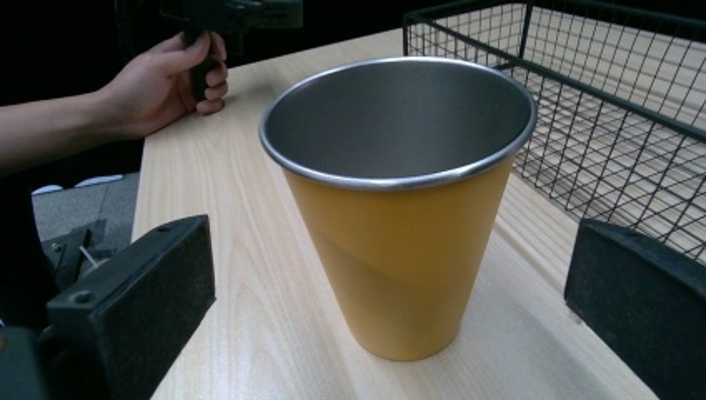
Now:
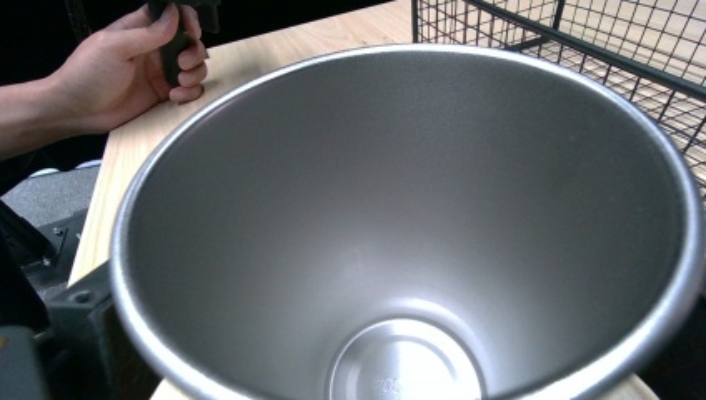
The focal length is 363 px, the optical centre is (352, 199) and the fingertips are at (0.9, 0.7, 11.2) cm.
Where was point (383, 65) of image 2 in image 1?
[388, 66]
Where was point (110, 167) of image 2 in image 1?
[150, 164]
